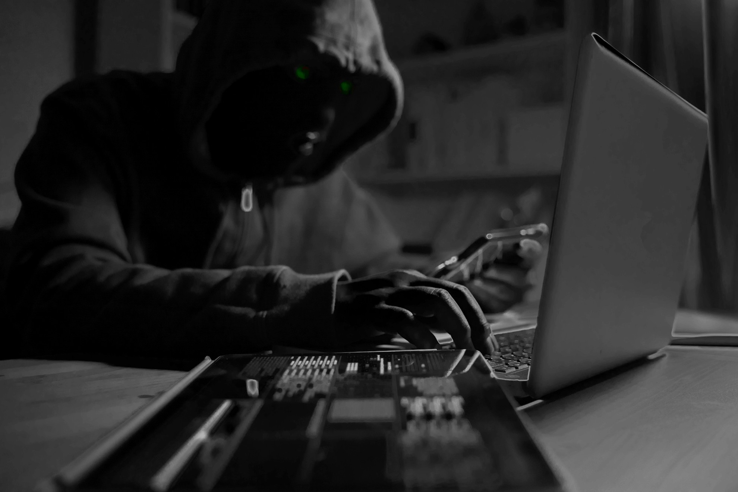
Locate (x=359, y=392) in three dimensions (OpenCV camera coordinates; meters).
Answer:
(-0.01, 0.10, 0.33)

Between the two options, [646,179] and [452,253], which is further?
[452,253]

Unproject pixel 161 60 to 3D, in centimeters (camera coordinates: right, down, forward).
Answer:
(-84, -74, 193)

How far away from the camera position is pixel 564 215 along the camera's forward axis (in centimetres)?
34

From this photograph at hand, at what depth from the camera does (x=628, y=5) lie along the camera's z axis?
1.83 m

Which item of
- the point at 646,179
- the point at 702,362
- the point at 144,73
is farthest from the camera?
the point at 144,73

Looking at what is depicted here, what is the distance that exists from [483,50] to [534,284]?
1356mm

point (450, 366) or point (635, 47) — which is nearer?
point (450, 366)

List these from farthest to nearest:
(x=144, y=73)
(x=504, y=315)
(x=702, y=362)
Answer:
(x=144, y=73)
(x=504, y=315)
(x=702, y=362)

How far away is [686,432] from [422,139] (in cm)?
198

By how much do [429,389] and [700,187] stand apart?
69.1 inches

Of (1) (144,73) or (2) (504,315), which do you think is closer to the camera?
(2) (504,315)

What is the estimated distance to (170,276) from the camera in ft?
2.05

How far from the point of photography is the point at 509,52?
2.00 m

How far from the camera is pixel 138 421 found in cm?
25

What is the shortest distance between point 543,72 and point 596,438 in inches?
79.6

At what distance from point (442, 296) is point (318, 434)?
0.90 ft

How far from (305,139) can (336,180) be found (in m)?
0.64

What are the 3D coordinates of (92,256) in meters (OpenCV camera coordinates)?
(-0.40, 0.02, 0.70)

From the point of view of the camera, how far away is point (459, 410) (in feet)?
0.94

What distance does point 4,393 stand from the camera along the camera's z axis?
1.44 feet

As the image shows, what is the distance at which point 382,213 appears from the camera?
2.48m

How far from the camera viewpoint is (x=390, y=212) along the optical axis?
247cm
